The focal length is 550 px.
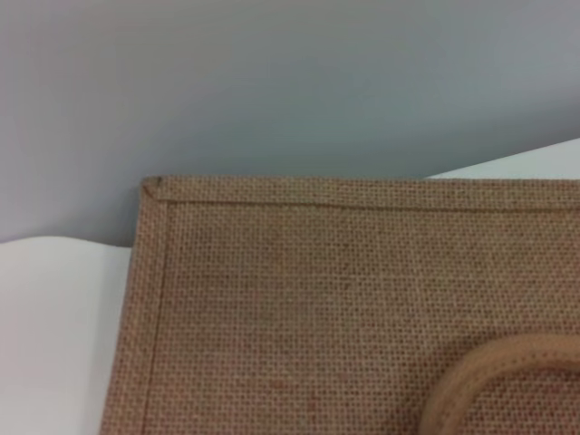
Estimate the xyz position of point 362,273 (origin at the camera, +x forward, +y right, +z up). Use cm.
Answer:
(25.7, 3.6, -2.5)

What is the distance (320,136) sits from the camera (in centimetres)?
28.2

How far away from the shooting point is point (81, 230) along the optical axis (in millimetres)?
286

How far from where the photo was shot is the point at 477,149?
32.5cm

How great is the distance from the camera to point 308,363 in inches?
9.16

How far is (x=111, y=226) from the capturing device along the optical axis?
0.952 feet

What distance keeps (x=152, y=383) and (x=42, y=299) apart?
0.07 meters

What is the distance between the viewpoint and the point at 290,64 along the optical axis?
24.3 centimetres

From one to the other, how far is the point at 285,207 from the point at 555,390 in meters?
0.14

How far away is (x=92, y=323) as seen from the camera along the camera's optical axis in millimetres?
250

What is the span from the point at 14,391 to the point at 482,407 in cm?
19.2

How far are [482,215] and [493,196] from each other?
0.043 feet

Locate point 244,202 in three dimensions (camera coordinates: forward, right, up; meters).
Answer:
(0.272, -0.020, 0.009)

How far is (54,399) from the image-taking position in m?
0.23

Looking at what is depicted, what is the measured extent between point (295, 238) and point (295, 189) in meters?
0.03

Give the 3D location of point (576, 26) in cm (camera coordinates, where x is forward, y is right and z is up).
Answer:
(27.2, 14.3, 9.5)

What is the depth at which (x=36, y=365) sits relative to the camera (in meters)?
0.24

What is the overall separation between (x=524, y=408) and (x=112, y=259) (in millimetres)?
197
